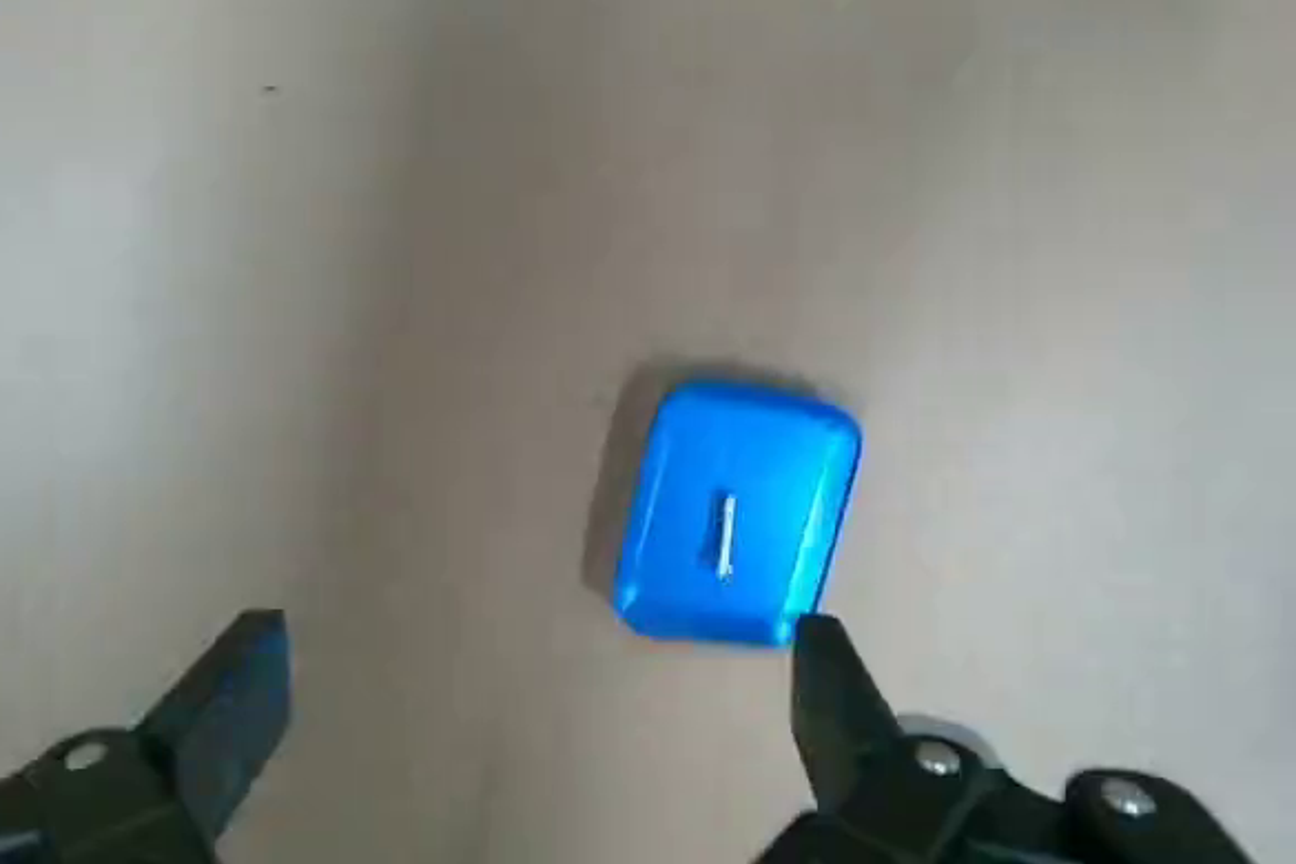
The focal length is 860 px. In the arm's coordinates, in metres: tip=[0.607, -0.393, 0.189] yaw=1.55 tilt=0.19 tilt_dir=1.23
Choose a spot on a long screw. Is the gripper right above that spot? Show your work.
Long screw: at (725, 537)
Spot straight below the gripper: (492, 390)
Gap right in the image ≈ 0.087 m
Gap up in the image ≈ -0.055 m
Image right, in the arm's axes = (cos(yaw), sin(yaw)) = (cos(1.55), sin(1.55)) = (0.021, 1.000)
Image up, in the arm's axes = (-sin(yaw), cos(yaw)) = (-1.000, 0.021)
Move = gap right · image right + gap up · image up = 0.087 · (0.021, 1.000) + (-0.055) · (-1.000, 0.021) = (0.057, 0.086) m
Target = tip + move = (0.607, -0.393) + (0.057, 0.086) = (0.664, -0.307) m
Distance to move = √(0.057² + 0.086²) = 0.103 m
Lined up (within 0.02 m)? 0.103 ≥ 0.02, so no
